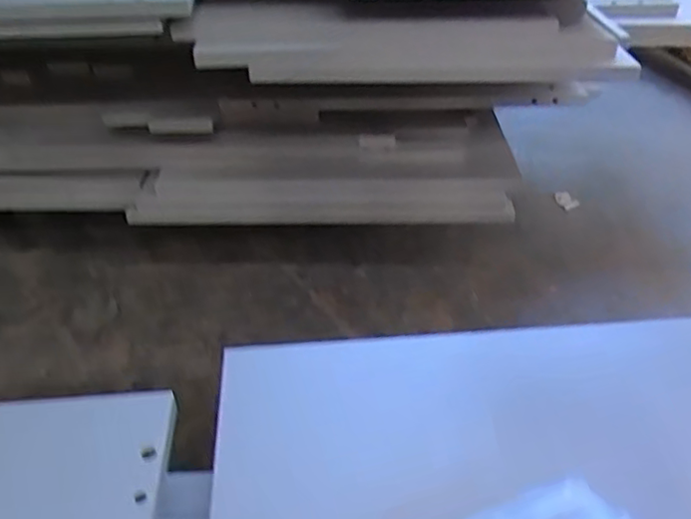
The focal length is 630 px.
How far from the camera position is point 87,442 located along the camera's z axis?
0.443 meters

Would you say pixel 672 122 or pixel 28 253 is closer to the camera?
pixel 28 253

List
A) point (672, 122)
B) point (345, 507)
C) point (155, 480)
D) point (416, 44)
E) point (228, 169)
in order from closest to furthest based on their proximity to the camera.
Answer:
point (155, 480) → point (345, 507) → point (416, 44) → point (228, 169) → point (672, 122)

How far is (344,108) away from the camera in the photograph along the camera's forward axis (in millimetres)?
912

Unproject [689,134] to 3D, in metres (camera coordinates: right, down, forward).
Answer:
(0.758, -0.276, 1.353)

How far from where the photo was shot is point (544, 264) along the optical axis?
1.070 meters

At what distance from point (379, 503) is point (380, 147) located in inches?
22.03

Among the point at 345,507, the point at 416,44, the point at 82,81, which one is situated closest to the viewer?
the point at 345,507

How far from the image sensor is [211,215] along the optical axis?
0.888 meters

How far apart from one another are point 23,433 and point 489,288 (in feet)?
2.196

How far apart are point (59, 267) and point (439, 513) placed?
0.756 m

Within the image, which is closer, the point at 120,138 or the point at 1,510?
the point at 1,510

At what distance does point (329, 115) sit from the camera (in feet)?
3.080

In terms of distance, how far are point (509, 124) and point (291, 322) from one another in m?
0.678

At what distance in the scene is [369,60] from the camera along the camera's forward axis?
0.698 metres

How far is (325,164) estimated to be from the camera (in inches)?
35.23

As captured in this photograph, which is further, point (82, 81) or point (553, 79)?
point (82, 81)

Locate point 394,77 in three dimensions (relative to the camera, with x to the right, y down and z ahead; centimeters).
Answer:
(5.6, -20.6, 71.3)

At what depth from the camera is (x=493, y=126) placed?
1013 millimetres

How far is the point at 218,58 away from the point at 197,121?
6.42 inches

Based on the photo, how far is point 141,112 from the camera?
87.2 cm

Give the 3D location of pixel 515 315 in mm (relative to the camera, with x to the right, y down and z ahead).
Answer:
(259, 86, 951)

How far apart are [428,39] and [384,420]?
0.445m
